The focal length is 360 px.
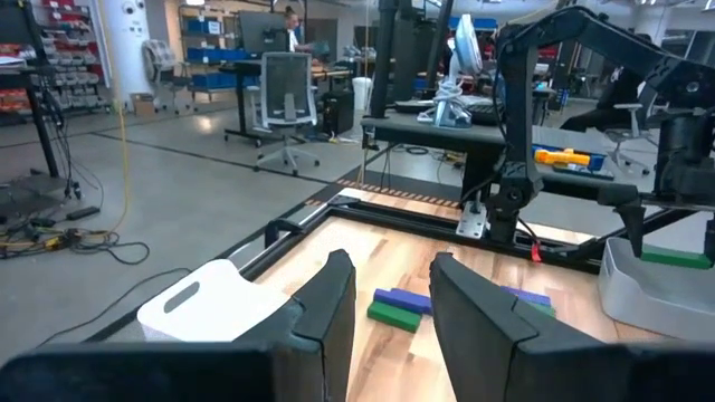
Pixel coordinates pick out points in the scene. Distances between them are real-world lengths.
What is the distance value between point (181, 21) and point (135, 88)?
118.2 cm

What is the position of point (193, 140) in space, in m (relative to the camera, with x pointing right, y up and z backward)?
(-2.122, 0.817, -4.584)

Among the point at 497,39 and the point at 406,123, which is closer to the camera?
the point at 497,39

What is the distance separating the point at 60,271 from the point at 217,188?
1386 millimetres

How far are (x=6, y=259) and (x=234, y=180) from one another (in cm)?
167.5

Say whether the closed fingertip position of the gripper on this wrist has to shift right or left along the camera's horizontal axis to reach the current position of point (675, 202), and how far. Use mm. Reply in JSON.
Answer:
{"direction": "right", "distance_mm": 428}

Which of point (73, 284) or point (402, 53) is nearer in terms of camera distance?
point (402, 53)

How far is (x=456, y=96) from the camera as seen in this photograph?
3.537 ft

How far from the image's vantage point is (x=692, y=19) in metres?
3.688

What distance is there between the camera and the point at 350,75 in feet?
17.370

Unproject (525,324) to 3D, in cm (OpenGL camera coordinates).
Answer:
(2.9, -2.1, -6.3)

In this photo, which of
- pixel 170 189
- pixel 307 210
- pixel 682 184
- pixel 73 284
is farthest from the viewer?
pixel 170 189

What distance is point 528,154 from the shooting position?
644 mm

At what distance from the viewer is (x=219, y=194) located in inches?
121.57

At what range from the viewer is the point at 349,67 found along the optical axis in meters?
5.305

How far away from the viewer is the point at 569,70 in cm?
374.8

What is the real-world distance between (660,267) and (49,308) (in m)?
2.324

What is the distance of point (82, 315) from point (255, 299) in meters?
1.720

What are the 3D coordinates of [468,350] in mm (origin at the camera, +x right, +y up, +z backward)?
(22, -30, -75)

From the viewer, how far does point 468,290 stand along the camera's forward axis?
0.078 metres

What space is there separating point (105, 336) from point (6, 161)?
282.8cm

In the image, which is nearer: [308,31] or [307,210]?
[307,210]

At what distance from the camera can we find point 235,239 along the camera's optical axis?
240.6cm

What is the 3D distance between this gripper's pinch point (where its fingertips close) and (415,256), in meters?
0.592

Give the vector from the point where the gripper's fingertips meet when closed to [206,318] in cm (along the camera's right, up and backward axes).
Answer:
(-21.9, -13.6, -37.8)

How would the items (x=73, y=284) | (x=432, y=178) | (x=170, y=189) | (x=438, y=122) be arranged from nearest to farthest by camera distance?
1. (x=438, y=122)
2. (x=73, y=284)
3. (x=170, y=189)
4. (x=432, y=178)

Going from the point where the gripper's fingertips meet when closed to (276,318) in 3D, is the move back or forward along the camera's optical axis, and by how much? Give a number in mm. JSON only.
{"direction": "back", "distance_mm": 44}
